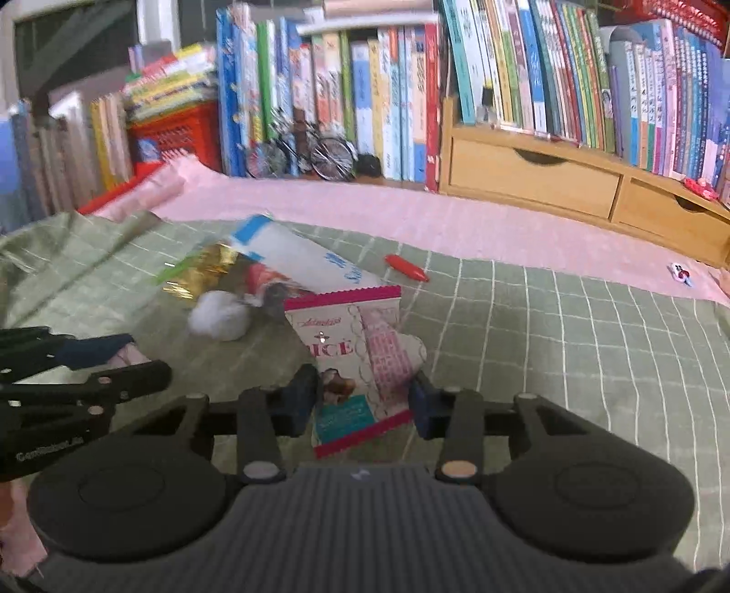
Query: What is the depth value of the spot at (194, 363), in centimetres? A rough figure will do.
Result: 21 centimetres
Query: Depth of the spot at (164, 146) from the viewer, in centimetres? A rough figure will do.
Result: 51 centimetres
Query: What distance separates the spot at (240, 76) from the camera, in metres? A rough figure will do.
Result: 0.42 metres
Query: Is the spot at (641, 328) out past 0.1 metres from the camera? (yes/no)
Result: yes
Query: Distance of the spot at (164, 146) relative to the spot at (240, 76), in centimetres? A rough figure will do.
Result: 21 centimetres
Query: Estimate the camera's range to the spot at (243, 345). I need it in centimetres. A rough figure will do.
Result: 22 centimetres
